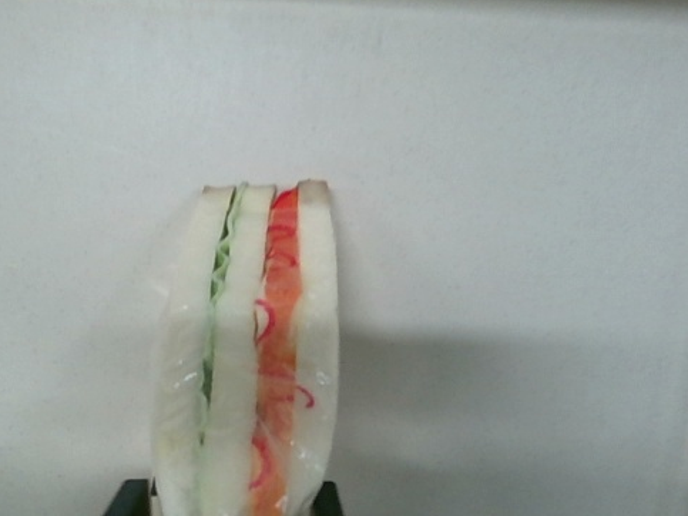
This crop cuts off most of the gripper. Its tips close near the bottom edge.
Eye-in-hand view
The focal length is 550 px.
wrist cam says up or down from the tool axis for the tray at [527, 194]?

Up.

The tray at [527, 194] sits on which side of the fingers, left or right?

Right.

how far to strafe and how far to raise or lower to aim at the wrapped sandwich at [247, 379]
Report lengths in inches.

Right 0.2 inches; up 1.7 inches.

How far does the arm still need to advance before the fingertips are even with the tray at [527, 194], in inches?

2.1 inches.

